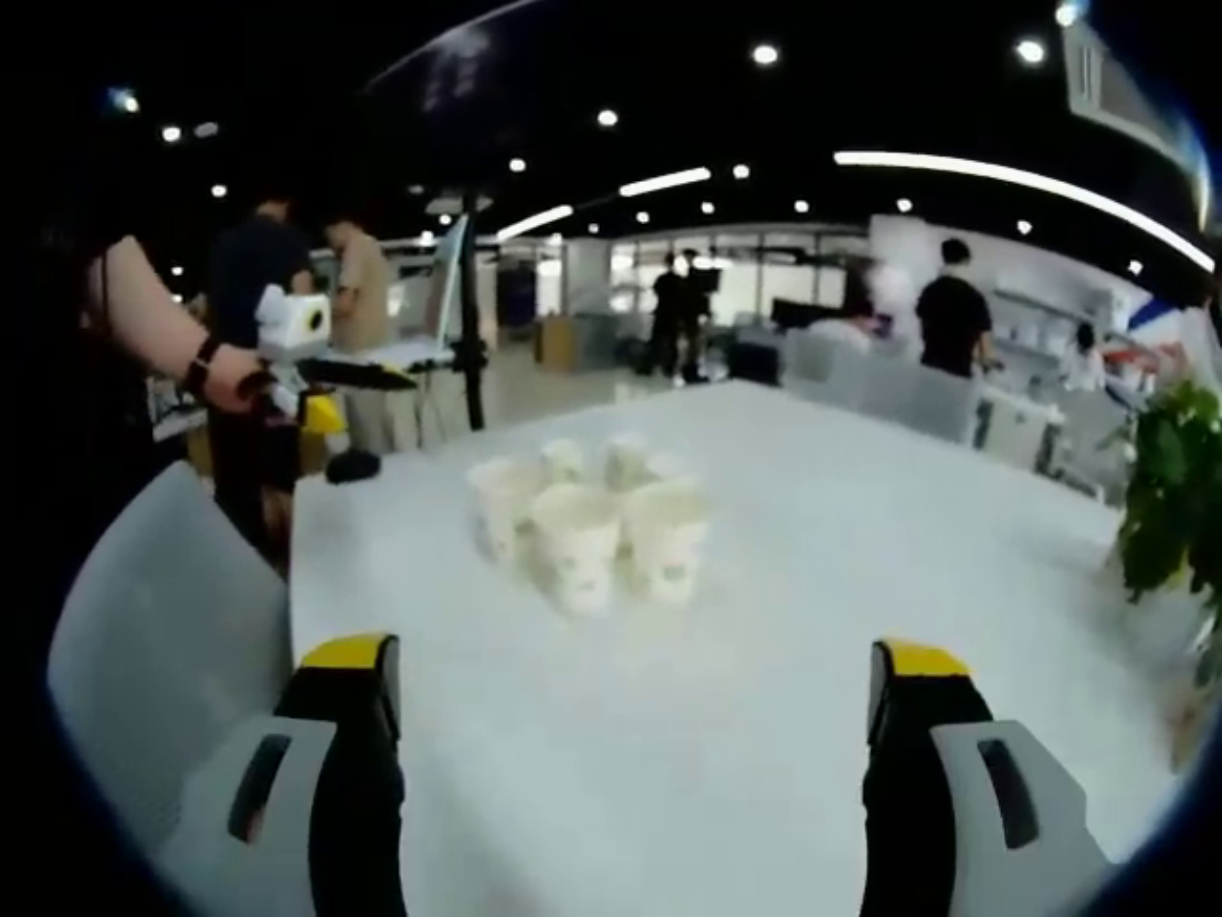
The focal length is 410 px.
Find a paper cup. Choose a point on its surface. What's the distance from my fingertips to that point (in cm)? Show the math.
Where the fingertips would meet: pixel (664, 629), depth ≈ 12.8 cm
Paper cup: pixel (575, 516), depth ≈ 30.9 cm
Forward = object depth - fingertip depth = 30.9 - 12.8 = 18.1 cm
Right of the fingertips ≈ -5.4 cm
Down from the fingertips ≈ -1.5 cm
Straight-line distance = √(forward² + right² + down²) = √(18.1² + (-5.4)² + (-1.5)²) = 18.9 cm
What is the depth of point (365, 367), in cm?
37.1
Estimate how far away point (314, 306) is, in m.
0.301
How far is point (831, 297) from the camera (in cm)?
458.7
